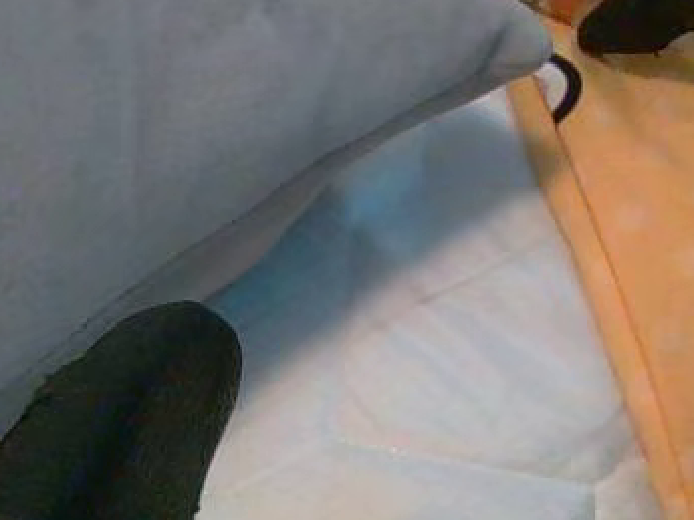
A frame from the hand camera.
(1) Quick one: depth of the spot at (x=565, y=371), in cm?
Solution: 28.1 centimetres
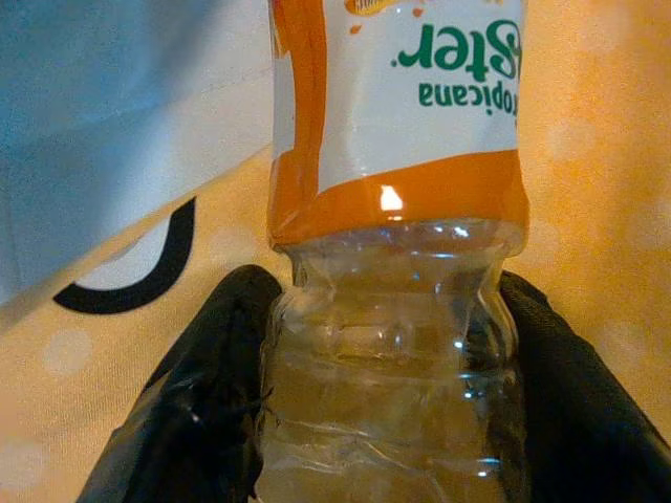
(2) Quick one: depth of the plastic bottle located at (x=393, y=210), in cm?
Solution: 6.5 centimetres
